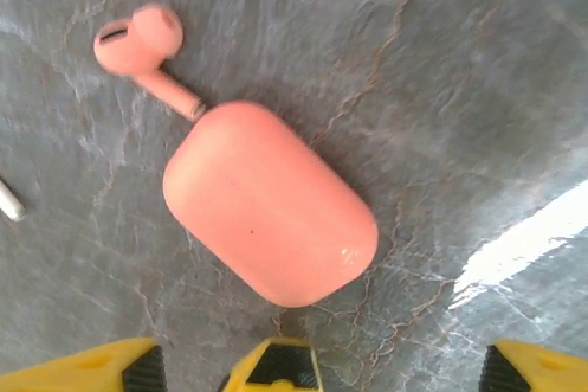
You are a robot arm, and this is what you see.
### How far must I push the gripper forward so the fingertips line up with the salmon charging case at (250,190)?
~0.036 m

### Which way, and how far, should the hand shift sideways to be centered on the salmon charging case at (250,190)?
0.018 m left

### in gripper frame, up/down to the salmon charging case at (250,190)?
0.020 m up

